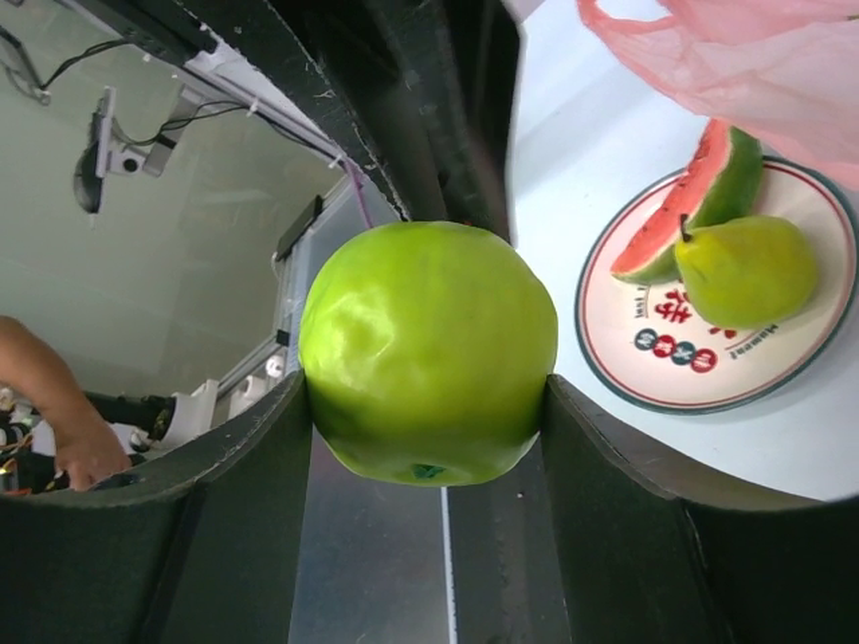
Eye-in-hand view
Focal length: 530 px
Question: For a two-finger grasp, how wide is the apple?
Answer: 67 millimetres

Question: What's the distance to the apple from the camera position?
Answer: 120 millimetres

